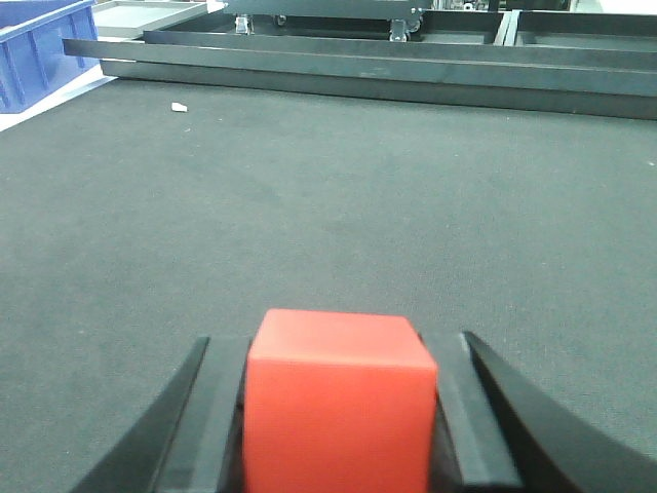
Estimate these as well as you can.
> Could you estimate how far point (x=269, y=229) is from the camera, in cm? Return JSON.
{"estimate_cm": 62.6}
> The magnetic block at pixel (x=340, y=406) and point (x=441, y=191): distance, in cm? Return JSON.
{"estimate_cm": 62.6}
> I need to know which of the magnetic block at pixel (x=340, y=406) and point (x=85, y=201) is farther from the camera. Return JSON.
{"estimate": "point (x=85, y=201)"}
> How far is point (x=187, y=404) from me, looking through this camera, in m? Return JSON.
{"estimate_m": 0.087}
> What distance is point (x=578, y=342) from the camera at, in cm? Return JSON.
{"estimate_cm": 45.5}
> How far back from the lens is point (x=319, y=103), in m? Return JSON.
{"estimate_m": 0.995}
